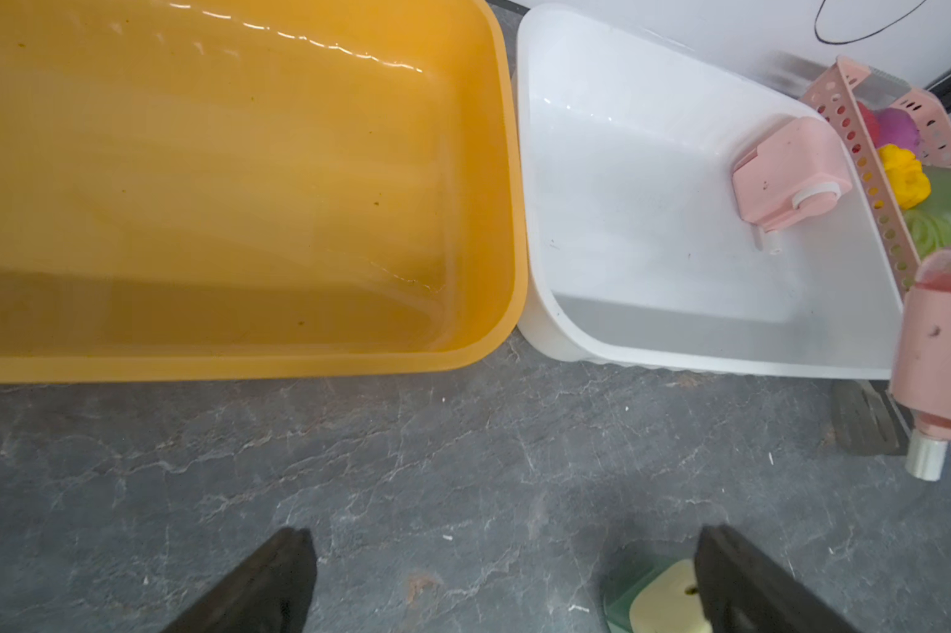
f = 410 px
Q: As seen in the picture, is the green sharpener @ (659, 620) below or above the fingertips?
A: below
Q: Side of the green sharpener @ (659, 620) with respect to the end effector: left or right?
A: right
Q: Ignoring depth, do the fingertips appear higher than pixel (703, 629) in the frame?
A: yes
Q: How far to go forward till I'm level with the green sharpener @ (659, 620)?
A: about 5.8 cm
